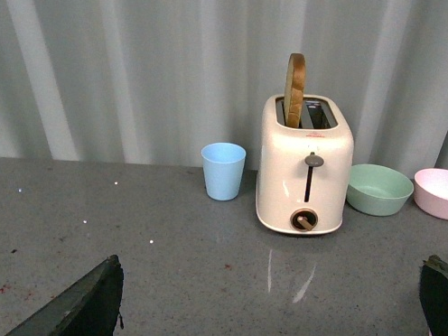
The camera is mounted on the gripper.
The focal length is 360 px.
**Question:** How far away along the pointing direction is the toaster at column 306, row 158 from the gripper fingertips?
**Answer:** 13.9in forward.

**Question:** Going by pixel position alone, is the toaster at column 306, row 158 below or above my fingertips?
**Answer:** Above.

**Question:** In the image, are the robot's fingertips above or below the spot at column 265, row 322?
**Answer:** Above.

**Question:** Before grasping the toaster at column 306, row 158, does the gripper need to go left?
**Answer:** No

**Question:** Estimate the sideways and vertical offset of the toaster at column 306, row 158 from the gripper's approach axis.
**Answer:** 3.2in right, 5.0in down.

